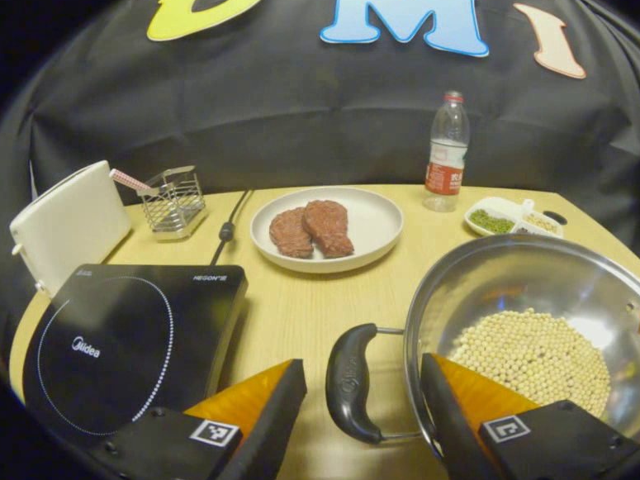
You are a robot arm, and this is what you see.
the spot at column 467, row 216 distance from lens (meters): 0.349
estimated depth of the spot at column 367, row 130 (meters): 0.469
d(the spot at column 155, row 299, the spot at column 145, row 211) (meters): 0.258
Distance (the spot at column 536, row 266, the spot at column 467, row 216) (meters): 0.174
